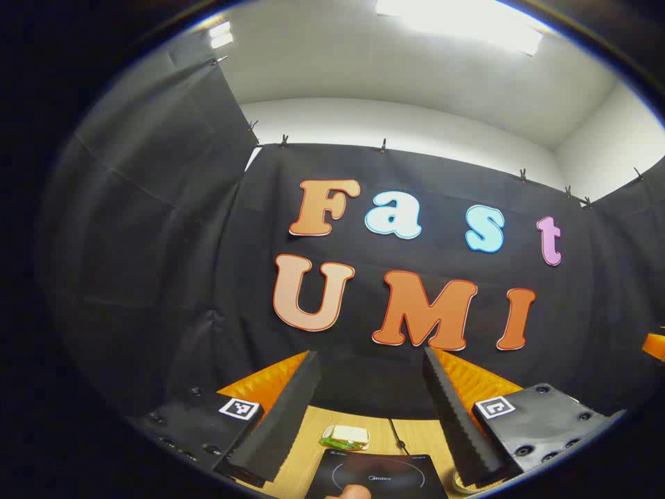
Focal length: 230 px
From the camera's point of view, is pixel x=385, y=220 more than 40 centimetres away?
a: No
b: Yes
b

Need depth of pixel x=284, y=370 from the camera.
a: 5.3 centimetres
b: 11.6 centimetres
b

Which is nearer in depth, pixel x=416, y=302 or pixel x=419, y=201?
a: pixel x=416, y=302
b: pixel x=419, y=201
a

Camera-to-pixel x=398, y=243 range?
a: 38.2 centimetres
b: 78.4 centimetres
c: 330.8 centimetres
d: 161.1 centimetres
b

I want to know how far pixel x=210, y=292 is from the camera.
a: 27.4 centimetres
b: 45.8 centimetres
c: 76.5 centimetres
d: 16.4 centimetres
c

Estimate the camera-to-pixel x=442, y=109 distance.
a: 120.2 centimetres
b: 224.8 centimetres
b

